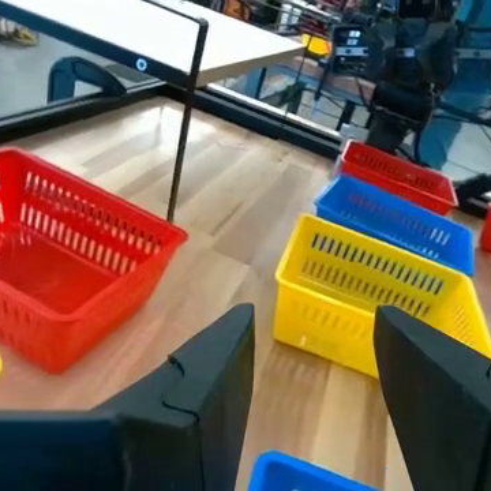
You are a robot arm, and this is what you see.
Query: Determine the axial distance between the fingertips and the blue basket seen at (353,203).
Result: 38.9 cm
Query: Are my finger tips less than 20 cm off from the yellow basket seen at (344,273)?
Result: no
Query: The gripper tips — how far from the red basket seen at (17,244)?
Result: 28.8 cm
Query: Which direction and how far sideways to align the fingertips with the blue basket seen at (353,203)?
Result: 6.8 cm to the right
